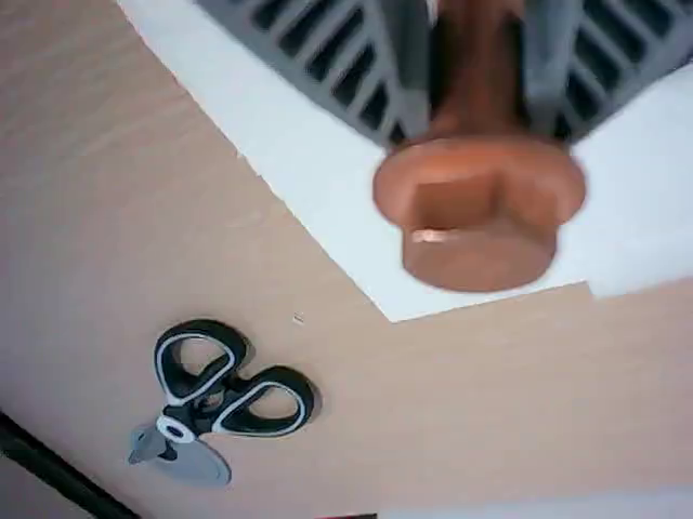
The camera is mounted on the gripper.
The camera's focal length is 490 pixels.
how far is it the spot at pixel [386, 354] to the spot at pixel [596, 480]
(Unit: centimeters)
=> The distance of the spot at pixel [386, 354] from the spot at pixel [596, 480] is about 19.5 cm.
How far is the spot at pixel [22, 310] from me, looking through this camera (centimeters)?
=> The camera is separated from the spot at pixel [22, 310] by 31.2 cm.
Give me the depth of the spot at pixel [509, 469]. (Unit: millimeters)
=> Along the camera's viewing axis, the spot at pixel [509, 469] is 354 mm out.
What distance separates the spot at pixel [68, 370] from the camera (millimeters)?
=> Along the camera's viewing axis, the spot at pixel [68, 370] is 350 mm out.
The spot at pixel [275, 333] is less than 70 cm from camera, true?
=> yes
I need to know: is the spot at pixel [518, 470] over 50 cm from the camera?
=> no
